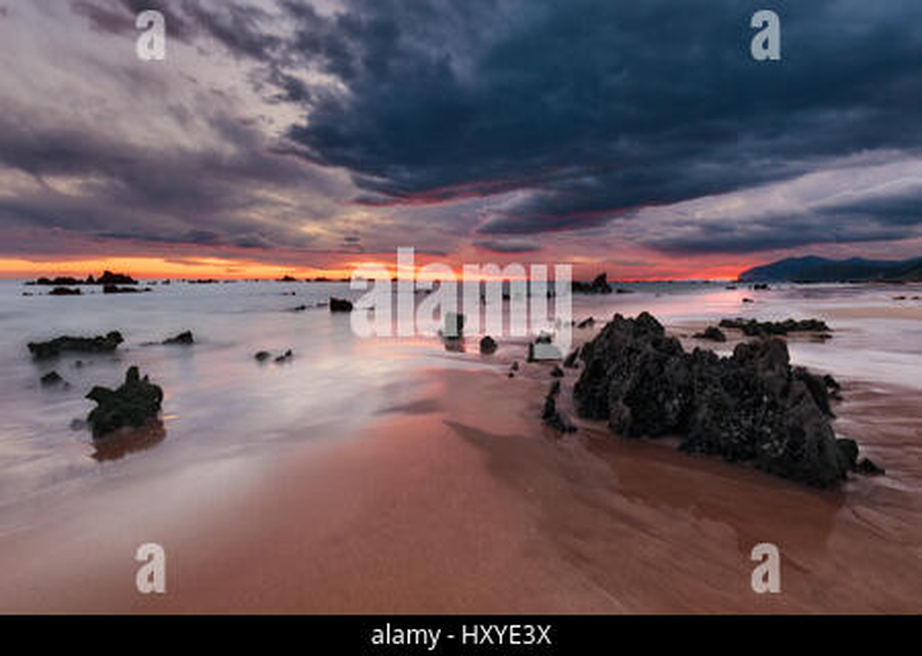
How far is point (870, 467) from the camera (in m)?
3.998
